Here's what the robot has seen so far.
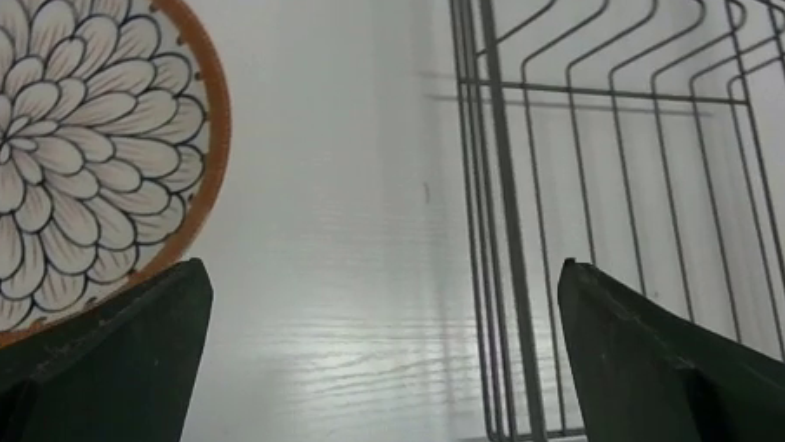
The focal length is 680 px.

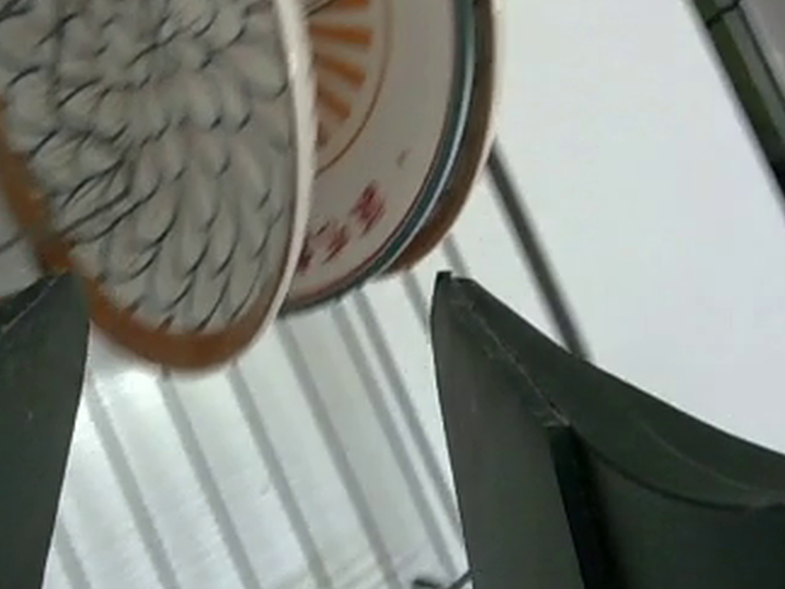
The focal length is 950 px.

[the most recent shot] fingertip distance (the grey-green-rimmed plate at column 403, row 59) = 6.0 inches
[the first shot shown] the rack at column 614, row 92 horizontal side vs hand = Right
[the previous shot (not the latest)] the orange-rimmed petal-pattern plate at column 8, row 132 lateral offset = Left by 7.1 inches
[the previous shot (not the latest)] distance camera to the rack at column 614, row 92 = 17.1 inches
